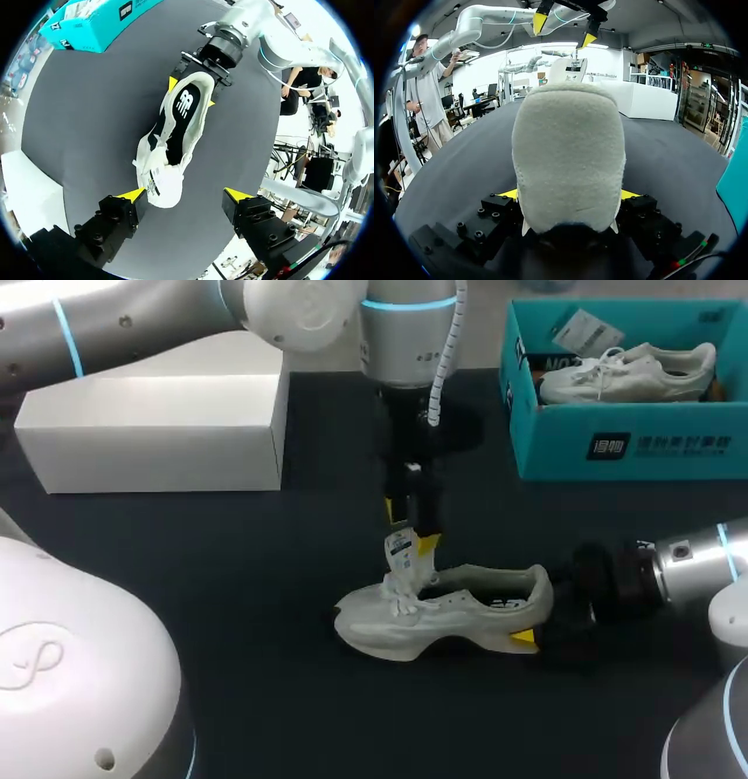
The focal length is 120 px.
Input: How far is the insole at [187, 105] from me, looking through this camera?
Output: Approx. 26cm.
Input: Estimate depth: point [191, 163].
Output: Approx. 32cm.
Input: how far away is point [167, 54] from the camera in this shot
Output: Approx. 27cm.
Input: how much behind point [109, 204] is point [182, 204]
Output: Approx. 26cm.
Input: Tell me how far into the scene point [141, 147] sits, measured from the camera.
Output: Approx. 26cm.
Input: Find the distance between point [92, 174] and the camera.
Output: Approx. 24cm.
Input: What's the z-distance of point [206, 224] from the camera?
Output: Approx. 35cm.
